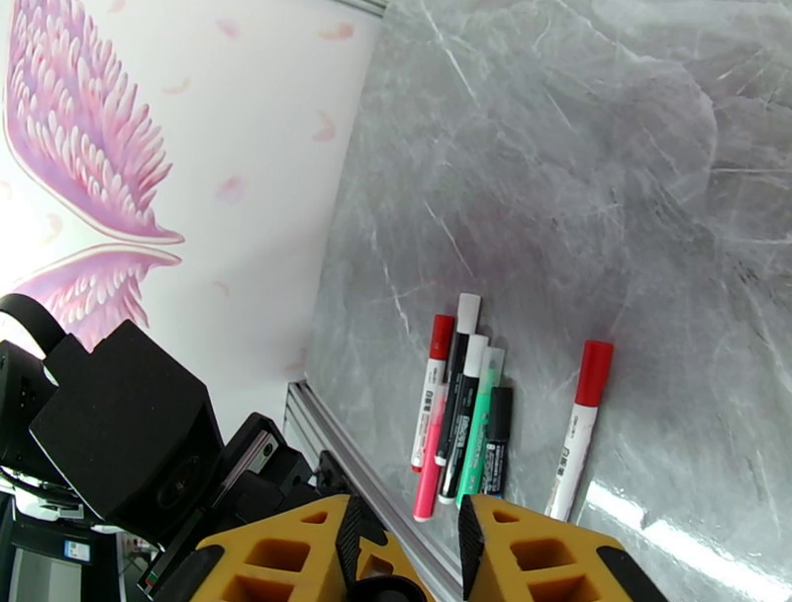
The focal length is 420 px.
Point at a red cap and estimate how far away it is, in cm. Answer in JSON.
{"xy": [442, 337], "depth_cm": 35.6}
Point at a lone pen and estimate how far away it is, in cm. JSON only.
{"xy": [575, 464], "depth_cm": 22.2}
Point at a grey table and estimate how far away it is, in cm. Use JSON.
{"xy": [595, 149], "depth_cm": 24.6}
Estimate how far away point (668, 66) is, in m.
0.19
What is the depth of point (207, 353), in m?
0.66
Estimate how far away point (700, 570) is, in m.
0.14
